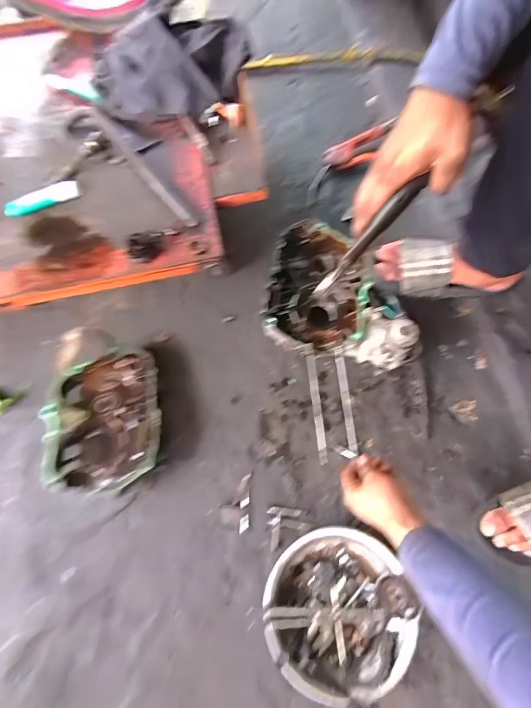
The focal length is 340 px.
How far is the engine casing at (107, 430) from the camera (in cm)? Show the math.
Edge pixels: (113, 351), (113, 493)
Actual span ≈ 24.3 cm
Span in the image = 493 - 351 = 142 px
Distance = focal length · actual span / span in the image = 340 · 24.3 / 142 = 58.2 cm
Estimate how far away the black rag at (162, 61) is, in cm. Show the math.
Edge pixels: (98, 60), (249, 59)
Actual span ≈ 25.4 cm
Span in the image = √((249 - 98)² + (60 - 59)²) = 151 px
Distance = focal length · actual span / span in the image = 340 · 25.4 / 151 = 57.2 cm
